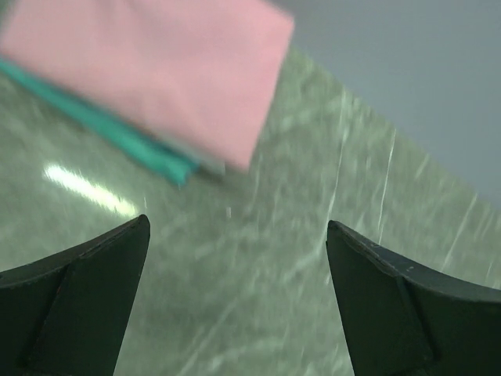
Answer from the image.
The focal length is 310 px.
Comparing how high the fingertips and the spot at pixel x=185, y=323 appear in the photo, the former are higher.
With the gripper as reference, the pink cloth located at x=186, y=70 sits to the left.
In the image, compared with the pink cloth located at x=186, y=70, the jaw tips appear lower.
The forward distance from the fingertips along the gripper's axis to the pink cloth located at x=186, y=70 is 7.4 inches.
